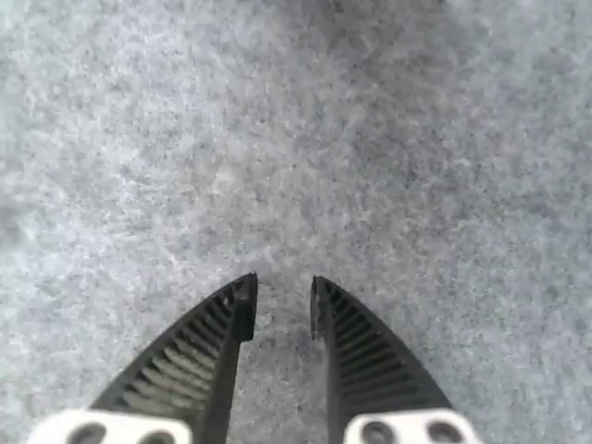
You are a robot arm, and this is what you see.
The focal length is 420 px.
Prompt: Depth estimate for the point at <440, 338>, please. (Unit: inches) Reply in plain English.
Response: The camera sees the point at <440, 338> at a depth of 5.6 in.

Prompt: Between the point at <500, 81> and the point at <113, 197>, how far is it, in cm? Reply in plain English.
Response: Taking depth into account, the point at <113, 197> and the point at <500, 81> are 14.0 cm apart.

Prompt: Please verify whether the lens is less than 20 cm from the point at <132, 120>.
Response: yes

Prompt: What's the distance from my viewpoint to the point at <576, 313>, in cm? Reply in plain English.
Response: From the lens, the point at <576, 313> is about 14.9 cm away.

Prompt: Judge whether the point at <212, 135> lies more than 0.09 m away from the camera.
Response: yes

